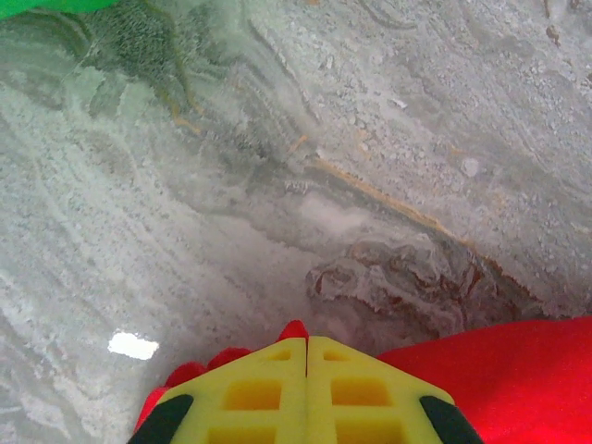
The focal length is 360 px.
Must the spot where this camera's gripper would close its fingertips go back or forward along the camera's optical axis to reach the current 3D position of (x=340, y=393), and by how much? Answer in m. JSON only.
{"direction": "back", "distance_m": 0.023}

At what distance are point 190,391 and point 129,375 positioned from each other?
0.501ft

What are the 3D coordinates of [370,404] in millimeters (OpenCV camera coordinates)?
(14, 36, 71)

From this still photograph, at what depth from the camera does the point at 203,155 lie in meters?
0.18

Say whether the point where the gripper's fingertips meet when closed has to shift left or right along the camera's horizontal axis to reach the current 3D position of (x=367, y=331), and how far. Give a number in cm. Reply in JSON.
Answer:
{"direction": "right", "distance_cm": 3.6}

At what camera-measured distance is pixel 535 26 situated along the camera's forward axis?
0.626 feet

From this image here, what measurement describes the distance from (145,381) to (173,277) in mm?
60

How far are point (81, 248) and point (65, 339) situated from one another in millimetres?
49

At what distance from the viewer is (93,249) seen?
0.584ft

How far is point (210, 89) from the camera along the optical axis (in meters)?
0.17

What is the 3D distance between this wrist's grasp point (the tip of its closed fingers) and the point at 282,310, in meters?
0.10

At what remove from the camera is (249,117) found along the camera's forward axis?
7.03 inches

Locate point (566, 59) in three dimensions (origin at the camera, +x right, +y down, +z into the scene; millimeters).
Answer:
(145, -89, 196)

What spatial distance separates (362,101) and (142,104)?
0.352 ft

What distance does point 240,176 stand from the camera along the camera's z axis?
0.18 meters

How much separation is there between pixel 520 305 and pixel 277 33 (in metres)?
0.20

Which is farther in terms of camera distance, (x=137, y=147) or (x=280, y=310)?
(x=280, y=310)

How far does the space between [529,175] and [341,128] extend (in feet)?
0.37

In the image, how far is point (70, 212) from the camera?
0.17 meters

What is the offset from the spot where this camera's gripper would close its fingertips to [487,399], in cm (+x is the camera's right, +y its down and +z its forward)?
(7.7, 3.9, 5.7)

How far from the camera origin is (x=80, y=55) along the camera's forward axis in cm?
16.4

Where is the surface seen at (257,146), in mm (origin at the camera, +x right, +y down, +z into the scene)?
(-21, -38, 181)

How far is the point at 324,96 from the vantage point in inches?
7.16
